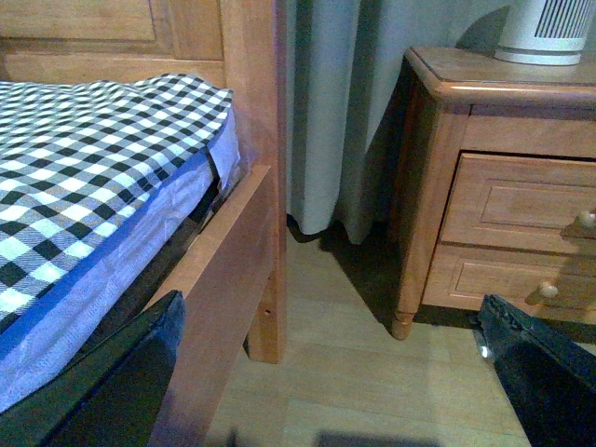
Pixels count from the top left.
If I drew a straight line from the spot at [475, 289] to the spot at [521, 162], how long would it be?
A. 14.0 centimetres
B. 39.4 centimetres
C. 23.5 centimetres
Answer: C. 23.5 centimetres
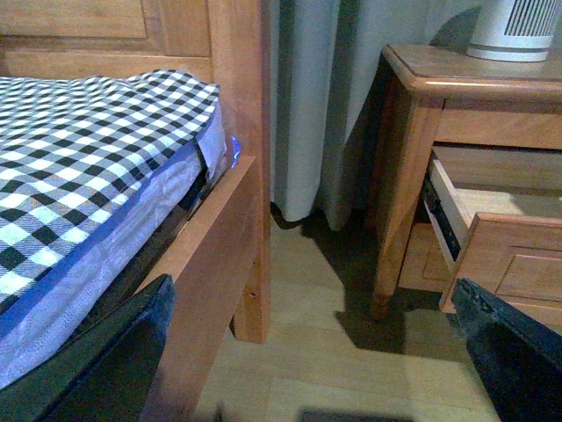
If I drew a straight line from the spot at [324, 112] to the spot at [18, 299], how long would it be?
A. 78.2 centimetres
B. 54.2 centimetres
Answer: A. 78.2 centimetres
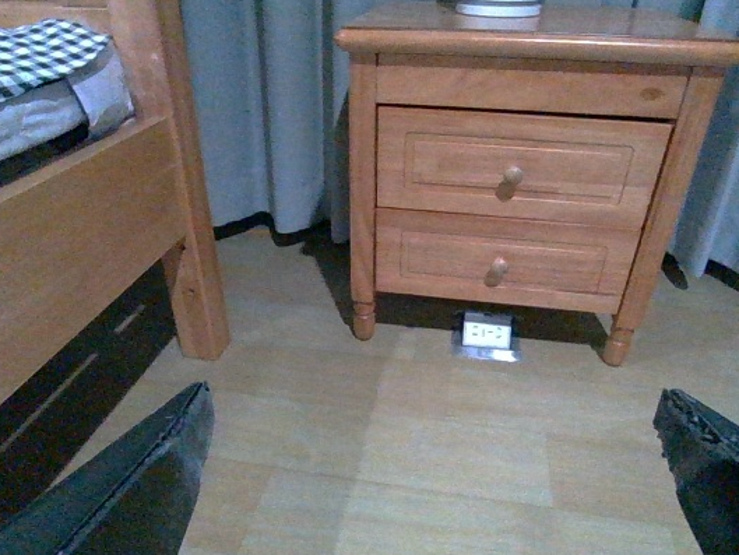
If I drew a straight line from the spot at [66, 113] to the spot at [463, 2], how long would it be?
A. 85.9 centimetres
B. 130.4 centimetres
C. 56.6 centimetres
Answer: C. 56.6 centimetres
